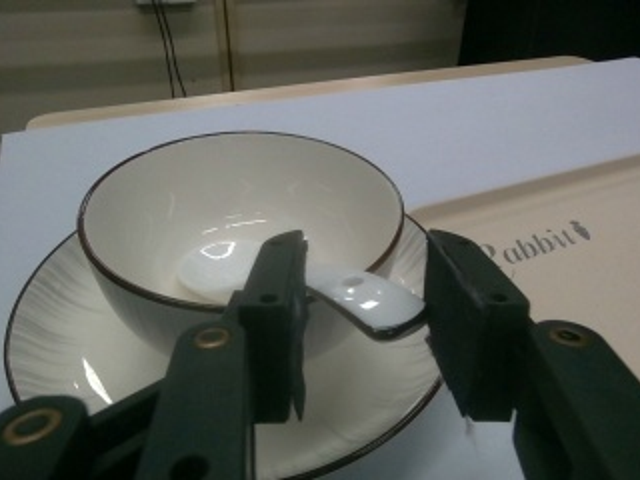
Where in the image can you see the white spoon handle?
[371, 301]

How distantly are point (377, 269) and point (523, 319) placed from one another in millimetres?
64

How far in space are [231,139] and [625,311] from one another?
8.40 inches

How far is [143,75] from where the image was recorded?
129.1 cm

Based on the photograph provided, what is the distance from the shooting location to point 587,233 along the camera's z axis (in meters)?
0.269

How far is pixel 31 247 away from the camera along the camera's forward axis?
249 mm

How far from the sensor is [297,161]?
203mm

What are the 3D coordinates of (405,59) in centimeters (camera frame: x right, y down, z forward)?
(32.8, -69.8, 166.6)

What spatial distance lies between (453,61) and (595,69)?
130.6 cm

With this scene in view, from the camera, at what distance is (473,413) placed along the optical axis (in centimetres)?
7.7

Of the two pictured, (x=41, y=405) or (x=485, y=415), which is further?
(x=485, y=415)

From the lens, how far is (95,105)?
128.1cm

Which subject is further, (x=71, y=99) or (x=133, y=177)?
(x=71, y=99)

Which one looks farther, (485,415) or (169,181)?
(169,181)

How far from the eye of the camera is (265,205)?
209 mm

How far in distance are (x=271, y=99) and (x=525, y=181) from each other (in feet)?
0.973

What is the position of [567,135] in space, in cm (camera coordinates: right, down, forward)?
(22.7, -9.6, 39.4)

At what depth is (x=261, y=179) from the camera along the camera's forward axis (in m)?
0.207
